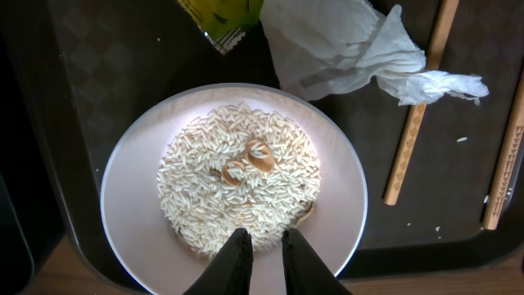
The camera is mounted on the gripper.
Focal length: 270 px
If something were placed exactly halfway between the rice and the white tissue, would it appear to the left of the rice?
no
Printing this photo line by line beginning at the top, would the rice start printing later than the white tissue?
yes
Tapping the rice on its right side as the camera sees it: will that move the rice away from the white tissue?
yes
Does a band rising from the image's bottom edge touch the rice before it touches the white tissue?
yes
